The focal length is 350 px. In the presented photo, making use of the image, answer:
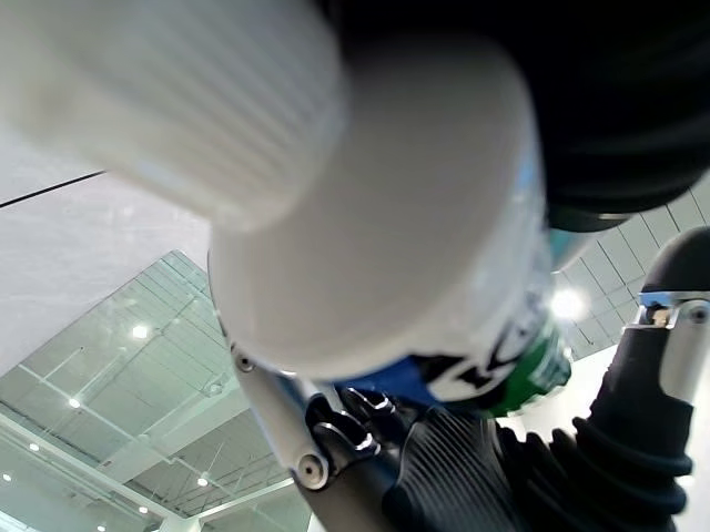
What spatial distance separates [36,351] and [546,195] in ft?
1.931

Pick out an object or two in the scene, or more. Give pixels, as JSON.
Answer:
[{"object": "white cap", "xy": [367, 245]}]

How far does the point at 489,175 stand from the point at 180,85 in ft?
0.224

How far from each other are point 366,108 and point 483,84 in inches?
1.01

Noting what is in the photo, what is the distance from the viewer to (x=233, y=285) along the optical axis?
3.26 inches

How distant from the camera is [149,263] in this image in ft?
1.909

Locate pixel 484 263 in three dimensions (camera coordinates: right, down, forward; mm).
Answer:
(28, -5, 80)

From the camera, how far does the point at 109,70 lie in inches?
2.74

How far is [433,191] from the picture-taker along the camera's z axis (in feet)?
0.258

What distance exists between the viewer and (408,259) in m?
0.075

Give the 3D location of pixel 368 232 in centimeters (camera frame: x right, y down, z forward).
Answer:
(0.1, -1.2, 7.7)

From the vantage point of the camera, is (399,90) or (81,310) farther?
(81,310)

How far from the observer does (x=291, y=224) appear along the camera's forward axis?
6.4cm

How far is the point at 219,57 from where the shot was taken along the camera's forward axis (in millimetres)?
73

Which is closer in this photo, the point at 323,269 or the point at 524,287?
the point at 323,269

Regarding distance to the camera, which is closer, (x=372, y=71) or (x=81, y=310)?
(x=372, y=71)

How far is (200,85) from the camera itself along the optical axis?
0.074 meters
